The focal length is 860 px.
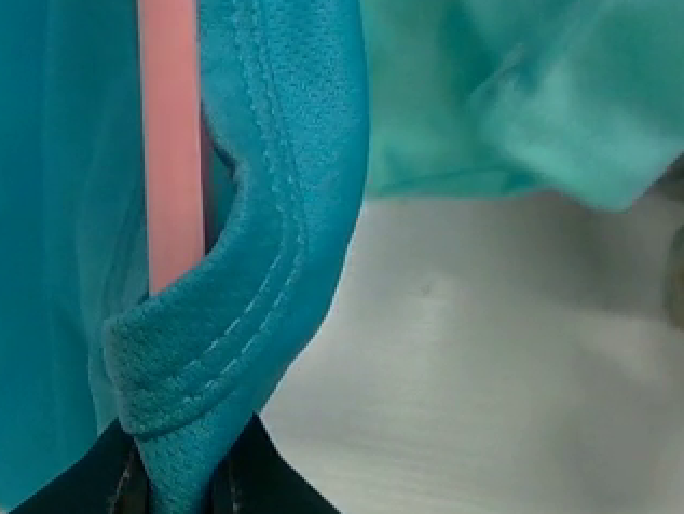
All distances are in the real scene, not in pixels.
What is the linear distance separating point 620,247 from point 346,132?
357 millimetres

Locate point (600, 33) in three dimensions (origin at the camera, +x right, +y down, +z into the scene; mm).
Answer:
(59, -51, 208)

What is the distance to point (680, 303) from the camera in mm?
357

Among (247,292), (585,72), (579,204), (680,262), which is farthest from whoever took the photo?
(579,204)

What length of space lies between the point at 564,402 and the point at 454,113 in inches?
5.96

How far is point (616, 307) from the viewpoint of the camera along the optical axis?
449 mm

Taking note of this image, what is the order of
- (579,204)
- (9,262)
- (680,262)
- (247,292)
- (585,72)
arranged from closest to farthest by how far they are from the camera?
(247,292) → (585,72) → (680,262) → (9,262) → (579,204)

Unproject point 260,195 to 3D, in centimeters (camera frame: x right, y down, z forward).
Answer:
(-1.2, -0.9, 12.0)

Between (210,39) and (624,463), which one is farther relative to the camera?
(624,463)

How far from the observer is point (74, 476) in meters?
0.098

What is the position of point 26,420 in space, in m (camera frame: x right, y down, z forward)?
(-0.148, 0.076, 0.383)

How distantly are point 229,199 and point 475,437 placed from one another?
325 millimetres

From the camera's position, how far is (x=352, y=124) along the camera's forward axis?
0.130 meters

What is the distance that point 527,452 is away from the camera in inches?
16.70

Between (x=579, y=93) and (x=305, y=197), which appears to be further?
(x=579, y=93)

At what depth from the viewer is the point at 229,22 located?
119 millimetres

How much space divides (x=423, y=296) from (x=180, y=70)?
329 millimetres

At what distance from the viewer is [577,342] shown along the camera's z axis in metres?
0.441

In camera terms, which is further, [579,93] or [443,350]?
[443,350]

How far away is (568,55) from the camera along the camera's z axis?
8.41 inches

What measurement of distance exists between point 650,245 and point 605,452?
4.29 inches

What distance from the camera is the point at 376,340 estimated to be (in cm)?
42.6

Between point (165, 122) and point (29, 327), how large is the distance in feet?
1.031
